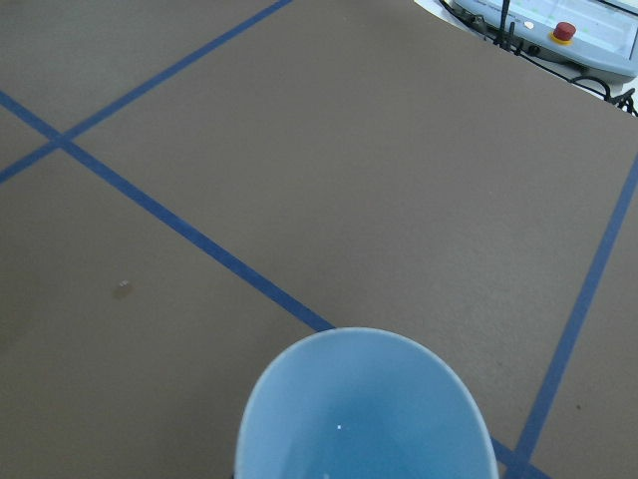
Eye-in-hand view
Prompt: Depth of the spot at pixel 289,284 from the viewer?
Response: 31.6 cm

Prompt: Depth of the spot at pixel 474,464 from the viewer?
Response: 17.3 cm

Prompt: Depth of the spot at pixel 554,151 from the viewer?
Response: 42.9 cm

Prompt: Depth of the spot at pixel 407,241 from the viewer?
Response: 34.9 cm

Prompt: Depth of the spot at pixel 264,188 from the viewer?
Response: 35.9 cm

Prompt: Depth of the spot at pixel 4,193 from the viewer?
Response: 32.5 cm

